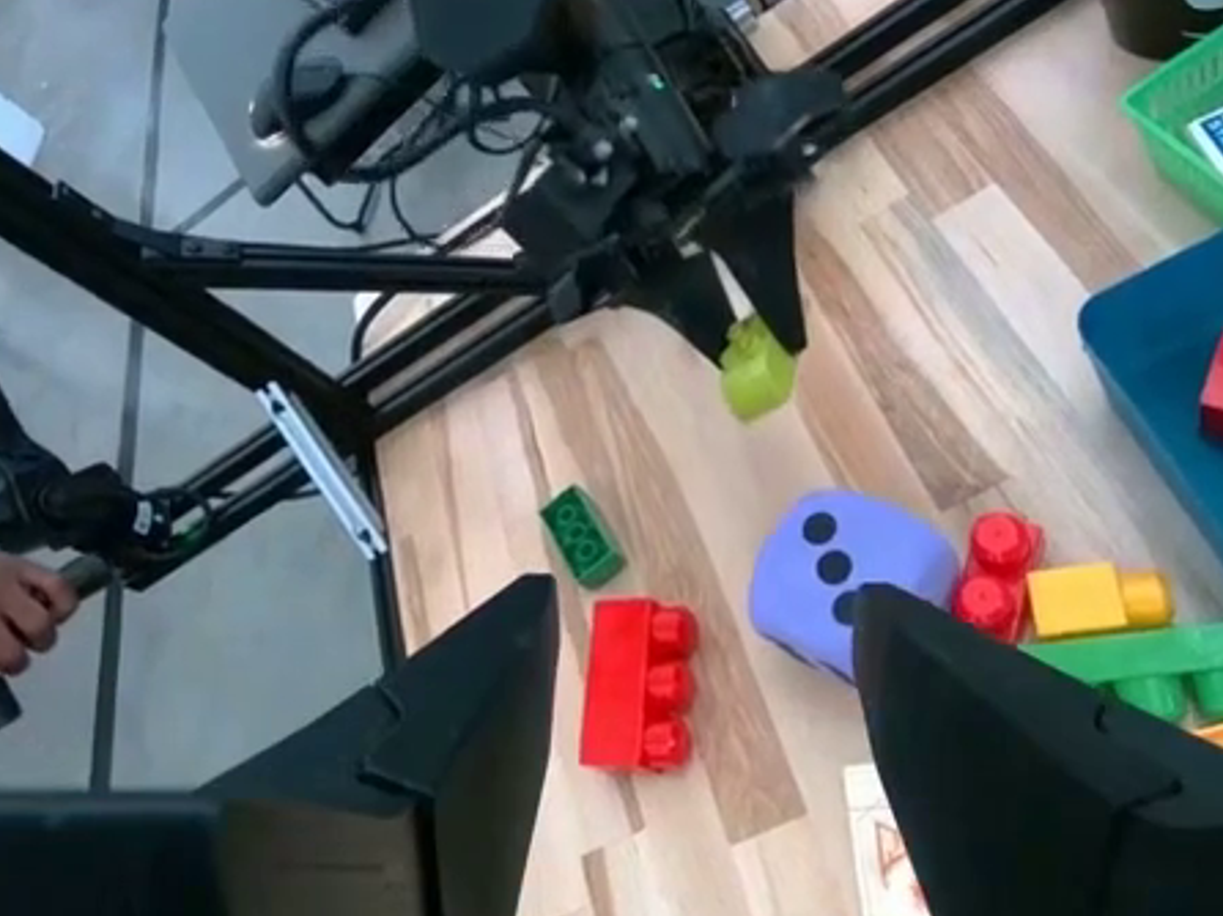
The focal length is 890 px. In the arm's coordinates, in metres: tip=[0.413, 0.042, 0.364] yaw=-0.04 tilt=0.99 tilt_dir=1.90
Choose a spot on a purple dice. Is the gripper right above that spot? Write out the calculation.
Purple dice: pixel (845, 541)
Where the gripper would land: (1055, 887)
Error right in the picture ≈ -0.052 m
Error up in the picture ≈ 0.145 m
Picture right, in the arm's axes = (cos(yaw), sin(yaw)) = (cos(-0.04), sin(-0.04)) = (0.999, -0.040)
Picture up, in the arm's axes = (-sin(yaw), cos(yaw)) = (0.040, 0.999)
Move = error right × picture right + error up × picture up = -0.052 × (0.999, -0.040) + 0.145 × (0.040, 0.999) = (-0.046, 0.147) m
Goal = tip + move = (0.413, 0.042) + (-0.046, 0.147) = (0.367, 0.189) m
Length of the move = √((-0.046)² + 0.147²) = 0.154 m
Lined up (within 0.02 m)? 0.154 ≥ 0.02, so no
